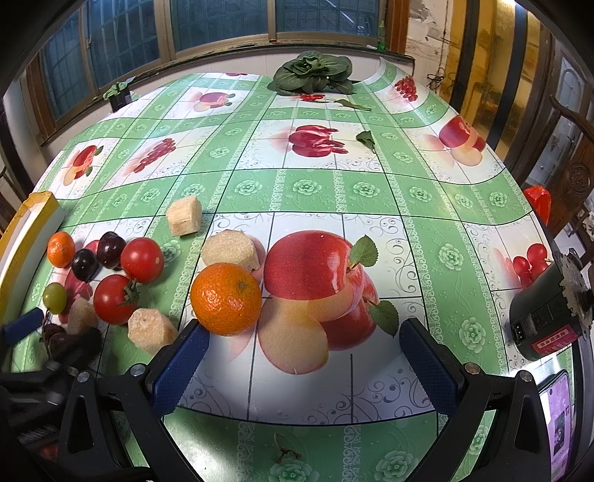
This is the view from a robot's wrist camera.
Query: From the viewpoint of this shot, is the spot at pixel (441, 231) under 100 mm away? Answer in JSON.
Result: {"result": false}
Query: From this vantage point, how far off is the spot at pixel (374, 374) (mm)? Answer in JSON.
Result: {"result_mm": 100}
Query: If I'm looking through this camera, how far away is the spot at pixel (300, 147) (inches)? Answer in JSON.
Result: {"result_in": 8.9}
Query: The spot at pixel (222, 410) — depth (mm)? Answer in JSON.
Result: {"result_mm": 88}
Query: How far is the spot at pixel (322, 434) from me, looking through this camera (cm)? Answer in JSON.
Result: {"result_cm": 8.2}
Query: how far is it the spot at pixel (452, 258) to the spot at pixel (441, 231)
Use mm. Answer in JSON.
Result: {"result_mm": 26}
